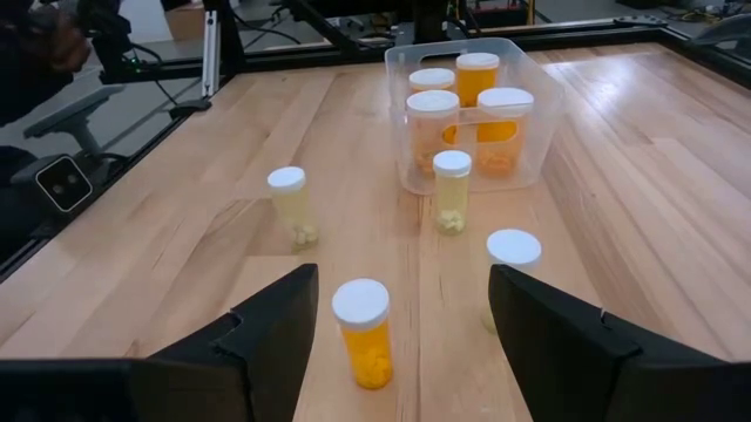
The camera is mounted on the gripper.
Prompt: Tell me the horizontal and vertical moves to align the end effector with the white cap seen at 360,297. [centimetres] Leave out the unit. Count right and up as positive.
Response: (-1.6, -3.8)

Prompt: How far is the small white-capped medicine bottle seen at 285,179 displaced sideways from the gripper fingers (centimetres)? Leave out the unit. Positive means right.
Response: -7.1

